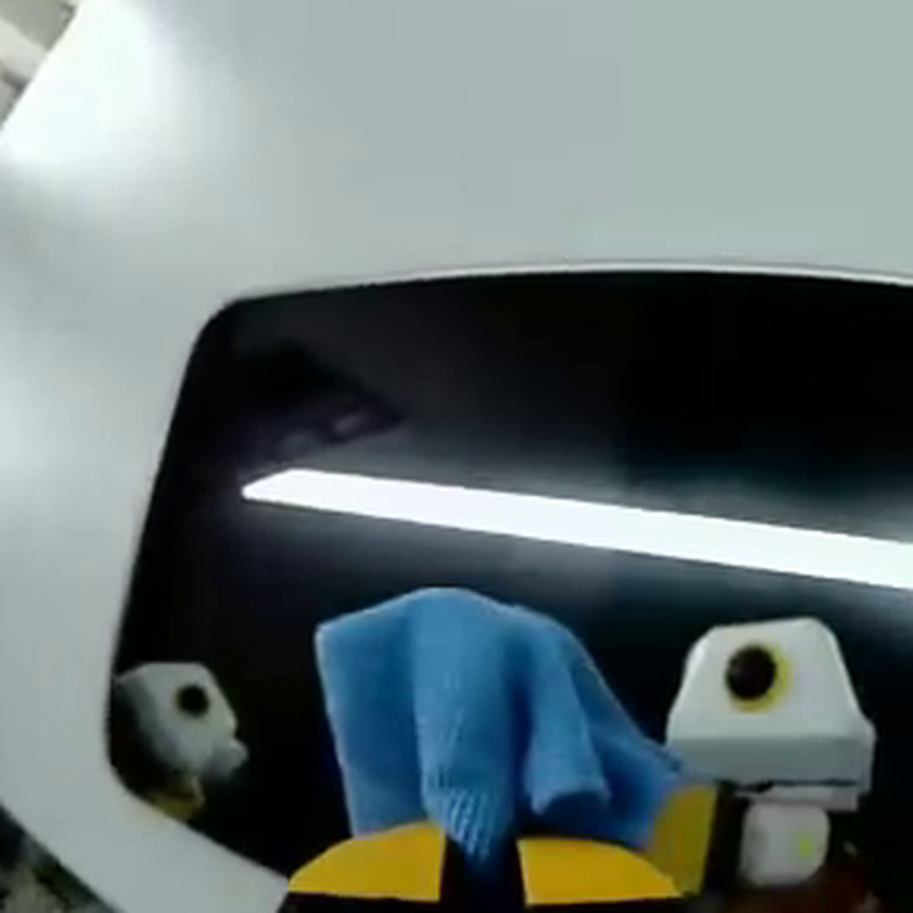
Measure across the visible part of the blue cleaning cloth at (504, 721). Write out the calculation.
Physical size ≈ 5.2 cm
Opposite edges: (337, 742), (620, 707)
Size in the image = √((620 - 337)² + (742 - 707)²) = 285 px
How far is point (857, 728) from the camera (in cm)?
10.3
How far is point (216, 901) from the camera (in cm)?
16.2
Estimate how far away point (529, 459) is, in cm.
14.5
